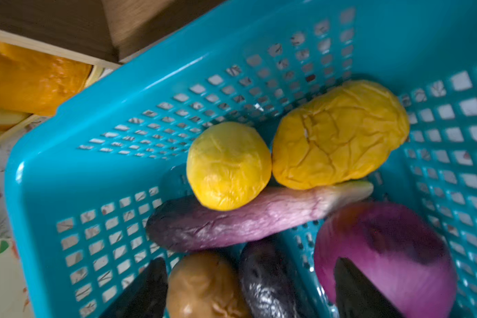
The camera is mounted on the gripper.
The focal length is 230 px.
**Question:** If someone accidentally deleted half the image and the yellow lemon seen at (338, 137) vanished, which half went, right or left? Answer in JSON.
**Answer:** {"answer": "right"}

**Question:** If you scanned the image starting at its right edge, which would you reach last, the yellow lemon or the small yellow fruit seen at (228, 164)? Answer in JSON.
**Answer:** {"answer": "the small yellow fruit"}

